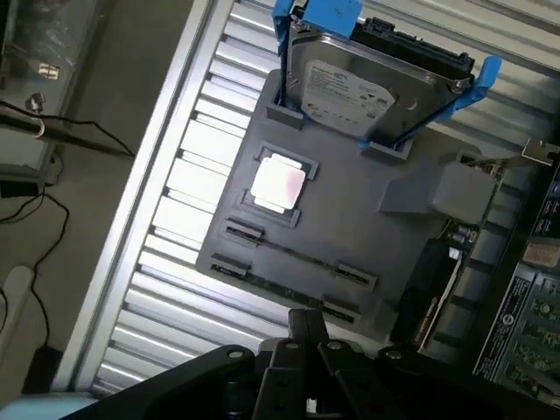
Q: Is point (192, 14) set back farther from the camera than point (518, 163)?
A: yes
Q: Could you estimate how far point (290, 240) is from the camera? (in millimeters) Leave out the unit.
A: 326
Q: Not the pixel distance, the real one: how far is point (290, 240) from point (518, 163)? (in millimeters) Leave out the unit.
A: 188
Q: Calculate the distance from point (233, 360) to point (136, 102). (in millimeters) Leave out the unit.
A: 1240
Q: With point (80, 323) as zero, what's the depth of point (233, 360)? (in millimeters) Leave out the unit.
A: -239
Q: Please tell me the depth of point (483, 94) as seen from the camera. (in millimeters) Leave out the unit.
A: 173
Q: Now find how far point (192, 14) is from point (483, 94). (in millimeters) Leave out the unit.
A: 279
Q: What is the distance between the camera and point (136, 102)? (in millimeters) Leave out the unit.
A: 1164
